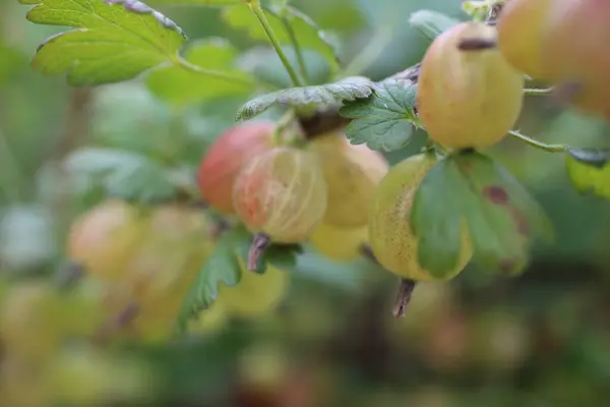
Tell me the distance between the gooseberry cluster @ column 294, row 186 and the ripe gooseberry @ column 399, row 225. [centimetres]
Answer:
2.2 cm
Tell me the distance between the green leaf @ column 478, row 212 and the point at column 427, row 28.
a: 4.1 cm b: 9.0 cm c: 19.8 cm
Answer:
a
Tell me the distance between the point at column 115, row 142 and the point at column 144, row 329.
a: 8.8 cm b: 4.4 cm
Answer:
b
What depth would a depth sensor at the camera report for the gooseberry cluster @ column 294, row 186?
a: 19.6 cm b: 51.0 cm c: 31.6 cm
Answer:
a
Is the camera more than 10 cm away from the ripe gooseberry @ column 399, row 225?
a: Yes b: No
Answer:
a
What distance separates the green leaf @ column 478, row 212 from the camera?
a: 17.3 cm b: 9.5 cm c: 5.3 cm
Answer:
a
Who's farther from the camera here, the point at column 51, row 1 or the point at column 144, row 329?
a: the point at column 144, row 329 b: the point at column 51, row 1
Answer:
a
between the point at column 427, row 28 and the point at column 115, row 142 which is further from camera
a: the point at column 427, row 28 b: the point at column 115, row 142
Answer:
b
